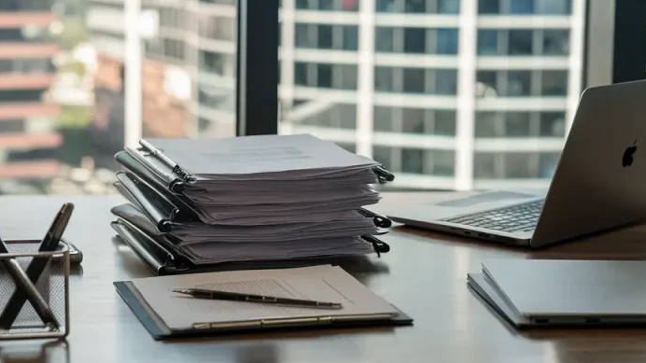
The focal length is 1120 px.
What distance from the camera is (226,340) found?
1.07m

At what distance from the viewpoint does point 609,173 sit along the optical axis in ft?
5.05

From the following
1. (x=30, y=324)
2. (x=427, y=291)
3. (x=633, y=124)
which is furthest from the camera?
(x=633, y=124)

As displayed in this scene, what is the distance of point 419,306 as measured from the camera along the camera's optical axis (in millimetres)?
1218

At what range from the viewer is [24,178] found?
2512 millimetres

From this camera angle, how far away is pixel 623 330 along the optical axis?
114 cm

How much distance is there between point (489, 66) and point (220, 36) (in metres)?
0.74

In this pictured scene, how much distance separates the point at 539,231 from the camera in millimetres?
1497

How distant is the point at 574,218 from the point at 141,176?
588 mm

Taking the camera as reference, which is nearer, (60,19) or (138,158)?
(138,158)

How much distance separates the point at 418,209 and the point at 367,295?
1.69 feet

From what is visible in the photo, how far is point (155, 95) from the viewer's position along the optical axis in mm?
2536

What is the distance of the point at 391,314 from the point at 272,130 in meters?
1.05

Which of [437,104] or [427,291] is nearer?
[427,291]

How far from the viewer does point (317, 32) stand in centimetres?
268

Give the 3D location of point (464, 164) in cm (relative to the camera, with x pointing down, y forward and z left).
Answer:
(-4, 285, -36)

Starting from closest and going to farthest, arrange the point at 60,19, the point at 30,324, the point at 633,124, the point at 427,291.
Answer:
the point at 30,324 → the point at 427,291 → the point at 633,124 → the point at 60,19

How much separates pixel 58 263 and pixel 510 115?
1915mm

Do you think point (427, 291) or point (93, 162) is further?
point (93, 162)

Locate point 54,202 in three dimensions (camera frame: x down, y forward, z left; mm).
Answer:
(34, 1740, 421)

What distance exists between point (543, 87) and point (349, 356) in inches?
75.6

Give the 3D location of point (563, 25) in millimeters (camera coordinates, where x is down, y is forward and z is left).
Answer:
(-392, 2834, -604)

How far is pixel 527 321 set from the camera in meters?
1.14
